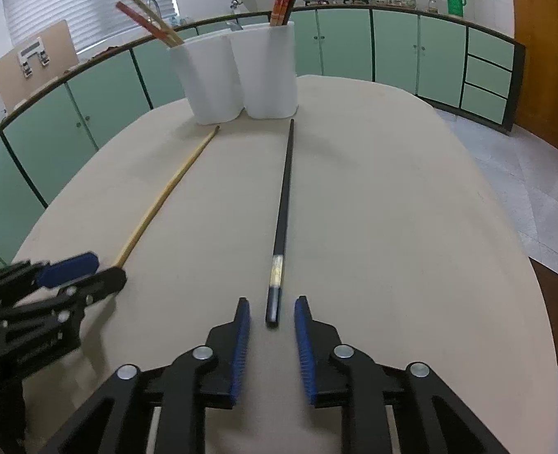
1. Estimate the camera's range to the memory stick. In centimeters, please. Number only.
Not found.
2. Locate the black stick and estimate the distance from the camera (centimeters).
[285, 190], 18.9 cm
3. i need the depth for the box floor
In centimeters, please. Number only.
No box floor visible.
